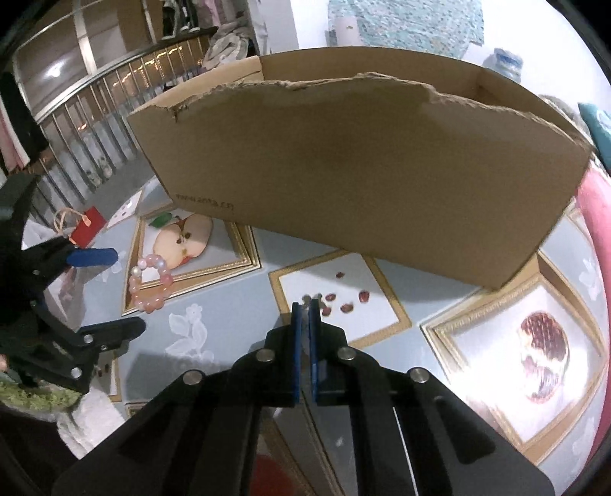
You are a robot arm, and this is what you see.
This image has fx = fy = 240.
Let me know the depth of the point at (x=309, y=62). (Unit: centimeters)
23.2 cm
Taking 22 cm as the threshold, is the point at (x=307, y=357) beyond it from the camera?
No
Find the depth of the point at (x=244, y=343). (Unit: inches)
5.0 in
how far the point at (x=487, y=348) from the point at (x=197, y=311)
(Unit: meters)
0.187 m
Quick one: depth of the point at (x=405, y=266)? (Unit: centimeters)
14.3 cm
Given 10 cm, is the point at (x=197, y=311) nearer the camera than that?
No
